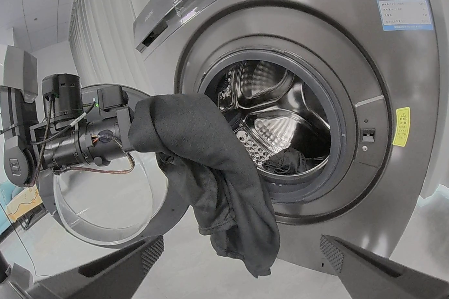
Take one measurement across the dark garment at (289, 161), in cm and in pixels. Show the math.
Real span ≈ 10.7 cm
Edge pixels: (268, 171), (304, 156)
Apparent span = √((304 - 268)² + (171 - 156)²) = 39 px
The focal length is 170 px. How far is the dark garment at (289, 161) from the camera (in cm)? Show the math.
Distance from the camera = focal length × real span / apparent span = 170 × 10.7 / 39 = 46.6 cm
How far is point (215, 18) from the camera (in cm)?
23.9
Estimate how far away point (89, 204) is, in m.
0.339
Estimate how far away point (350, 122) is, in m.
0.213
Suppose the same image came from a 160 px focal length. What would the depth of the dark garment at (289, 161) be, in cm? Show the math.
Distance from the camera = focal length × real span / apparent span = 160 × 10.7 / 39 = 43.9 cm
